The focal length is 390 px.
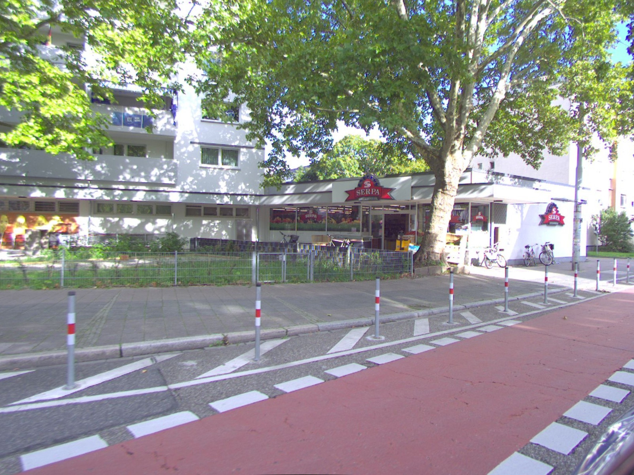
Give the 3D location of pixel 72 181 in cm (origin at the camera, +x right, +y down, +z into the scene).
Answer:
(-1376, -303, 2168)

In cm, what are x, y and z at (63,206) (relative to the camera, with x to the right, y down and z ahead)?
(-1575, -186, 2393)

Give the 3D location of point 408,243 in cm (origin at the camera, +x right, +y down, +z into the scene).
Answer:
(447, 29, 1937)

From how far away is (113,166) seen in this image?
22.0 meters

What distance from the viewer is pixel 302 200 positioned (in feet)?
70.2

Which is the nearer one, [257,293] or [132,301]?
[132,301]

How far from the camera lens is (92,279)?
9578 millimetres

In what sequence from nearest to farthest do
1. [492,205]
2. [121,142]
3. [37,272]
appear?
1. [37,272]
2. [492,205]
3. [121,142]

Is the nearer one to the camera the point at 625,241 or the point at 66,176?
the point at 66,176

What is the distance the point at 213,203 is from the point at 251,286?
14.3 m

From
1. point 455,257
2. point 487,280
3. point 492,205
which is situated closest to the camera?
point 487,280

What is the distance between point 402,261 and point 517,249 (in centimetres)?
981

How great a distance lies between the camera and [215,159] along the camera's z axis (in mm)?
24998

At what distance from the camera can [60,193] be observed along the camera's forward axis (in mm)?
19912

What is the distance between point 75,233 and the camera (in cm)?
2160

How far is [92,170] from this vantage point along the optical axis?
71.0ft

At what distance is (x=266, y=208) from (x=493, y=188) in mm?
14100

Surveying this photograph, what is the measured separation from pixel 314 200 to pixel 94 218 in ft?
41.6

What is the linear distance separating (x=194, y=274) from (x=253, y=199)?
528 inches

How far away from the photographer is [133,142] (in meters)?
23.7

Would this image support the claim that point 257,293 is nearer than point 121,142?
Yes

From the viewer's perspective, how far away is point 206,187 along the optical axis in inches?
948

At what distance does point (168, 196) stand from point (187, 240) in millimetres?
3111
